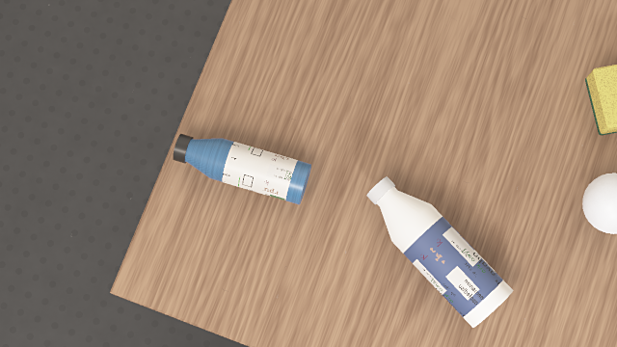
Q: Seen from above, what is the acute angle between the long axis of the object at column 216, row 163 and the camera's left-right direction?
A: 17 degrees
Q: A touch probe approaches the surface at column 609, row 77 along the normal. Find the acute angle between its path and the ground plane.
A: 90 degrees
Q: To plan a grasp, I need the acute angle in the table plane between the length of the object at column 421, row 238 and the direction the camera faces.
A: 41 degrees
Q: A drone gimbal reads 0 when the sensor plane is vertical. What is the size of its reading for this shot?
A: 78 degrees
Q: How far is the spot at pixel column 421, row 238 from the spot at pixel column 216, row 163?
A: 229 millimetres
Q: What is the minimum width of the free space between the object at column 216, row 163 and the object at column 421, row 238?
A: 66 millimetres
